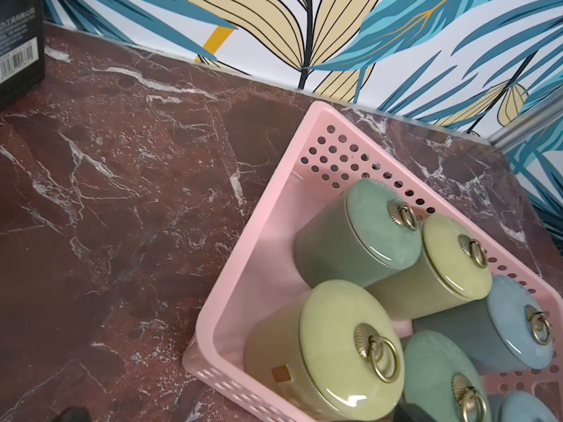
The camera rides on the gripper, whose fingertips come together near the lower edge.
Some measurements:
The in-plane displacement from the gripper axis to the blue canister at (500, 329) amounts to 22.5 centimeters right and 10.7 centimeters down.
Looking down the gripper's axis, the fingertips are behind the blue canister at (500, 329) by 15.3 centimeters.
